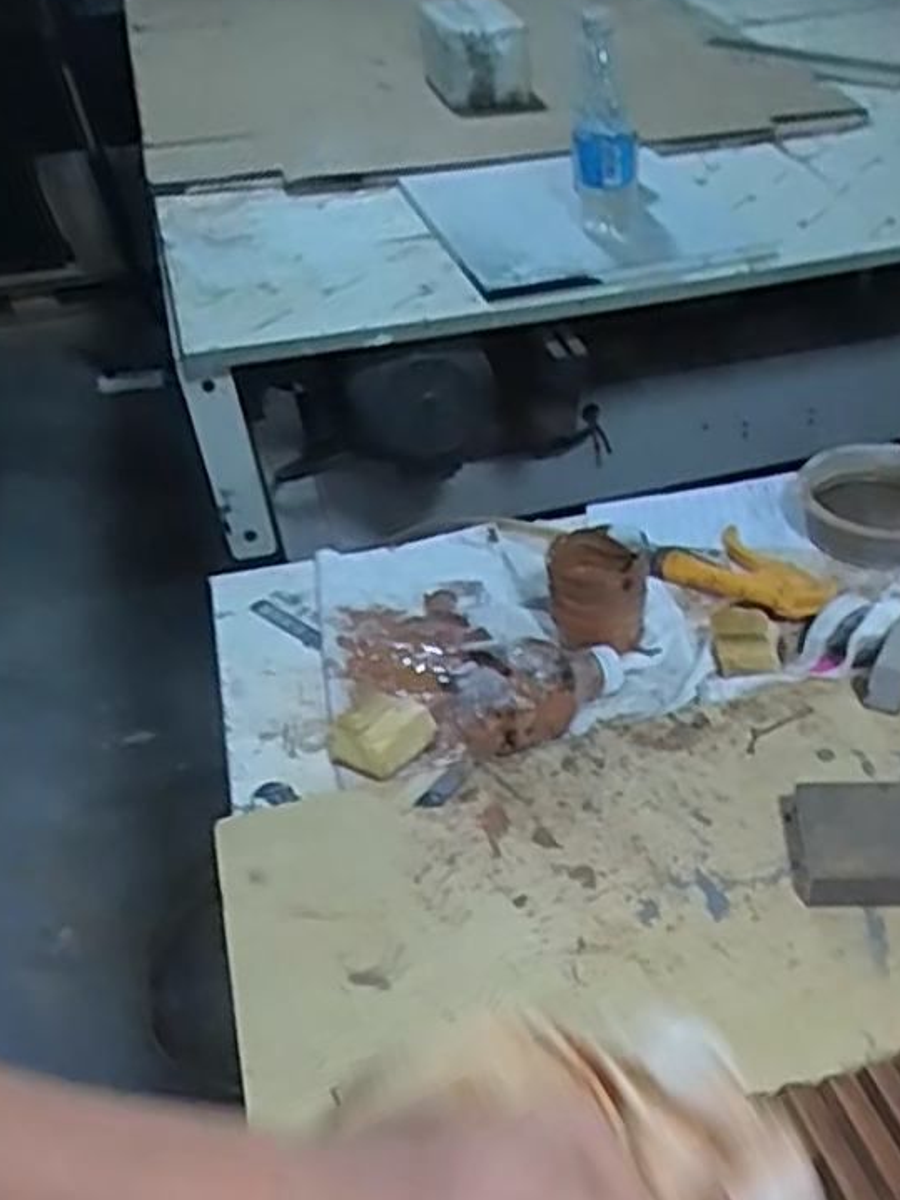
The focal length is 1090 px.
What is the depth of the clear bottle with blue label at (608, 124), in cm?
116.0
